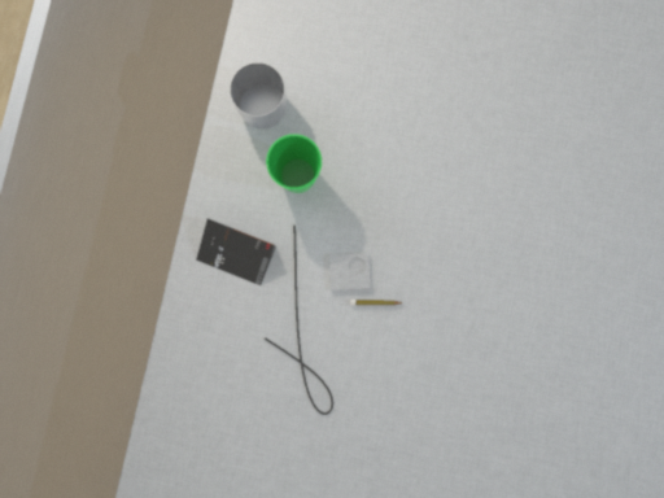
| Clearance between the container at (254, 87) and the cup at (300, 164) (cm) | 4.6 cm |
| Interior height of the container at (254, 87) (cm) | 8.4 cm |
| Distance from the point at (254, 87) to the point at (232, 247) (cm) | 26.1 cm |
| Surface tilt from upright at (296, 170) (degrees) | 90 deg |
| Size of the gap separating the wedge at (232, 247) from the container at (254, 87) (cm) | 16.1 cm |
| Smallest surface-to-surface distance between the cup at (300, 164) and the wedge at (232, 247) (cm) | 8.4 cm |
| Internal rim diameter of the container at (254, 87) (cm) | 8.0 cm |
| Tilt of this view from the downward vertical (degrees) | 5 deg |
